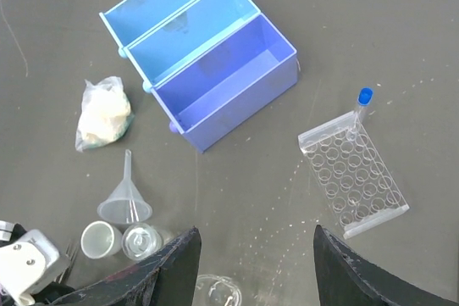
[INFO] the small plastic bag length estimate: 0.099 metres
